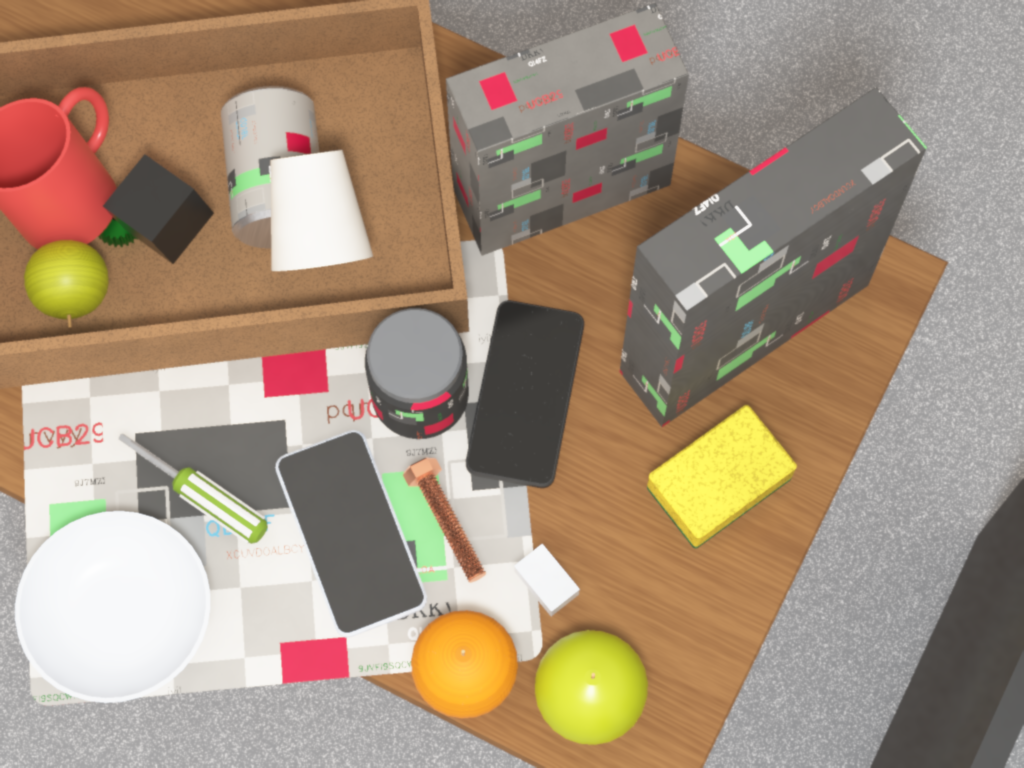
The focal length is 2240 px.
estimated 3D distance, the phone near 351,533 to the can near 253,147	0.31 m
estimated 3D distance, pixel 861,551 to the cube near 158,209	0.97 m
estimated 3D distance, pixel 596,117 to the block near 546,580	0.35 m
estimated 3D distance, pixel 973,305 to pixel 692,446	0.85 m
